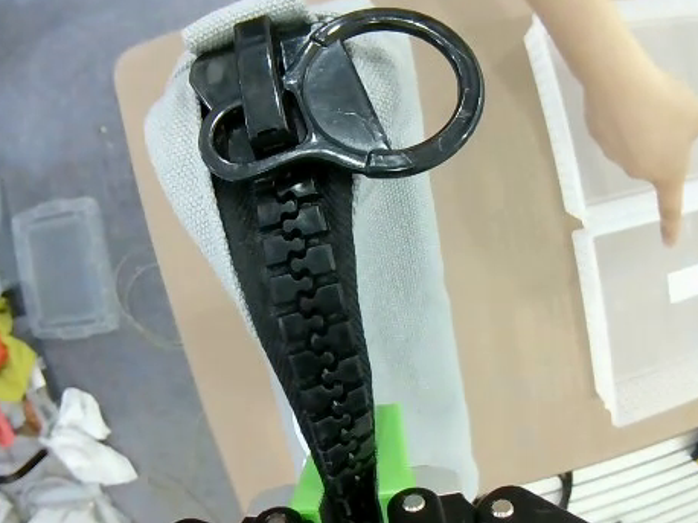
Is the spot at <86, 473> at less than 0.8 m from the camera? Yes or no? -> no
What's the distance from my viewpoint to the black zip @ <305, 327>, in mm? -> 108 mm
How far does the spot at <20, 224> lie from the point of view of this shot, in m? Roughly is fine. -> 1.45 m
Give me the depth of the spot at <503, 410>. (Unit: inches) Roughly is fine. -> 23 in
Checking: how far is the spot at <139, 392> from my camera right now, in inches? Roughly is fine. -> 60 in
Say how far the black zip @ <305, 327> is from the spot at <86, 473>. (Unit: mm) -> 1792 mm
